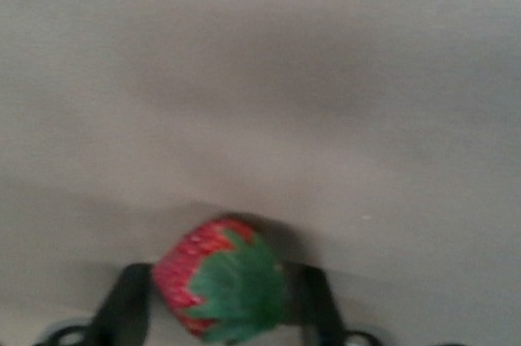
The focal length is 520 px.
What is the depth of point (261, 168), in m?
0.140
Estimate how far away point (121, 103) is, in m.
0.136
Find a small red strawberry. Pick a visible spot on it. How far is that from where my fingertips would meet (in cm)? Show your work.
Where the fingertips would meet: pixel (226, 296), depth ≈ 16.4 cm
Small red strawberry: pixel (211, 277), depth ≈ 12.7 cm
Ahead = object depth − fingertip depth = 12.7 − 16.4 = -3.7 cm
Right of the fingertips ≈ -0.1 cm
Down from the fingertips ≈ -1.8 cm
Distance = √(ahead² + right² + down²) = √((-3.7)² + (-0.1)² + (-1.8)²) = 4.1 cm
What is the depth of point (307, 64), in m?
0.131
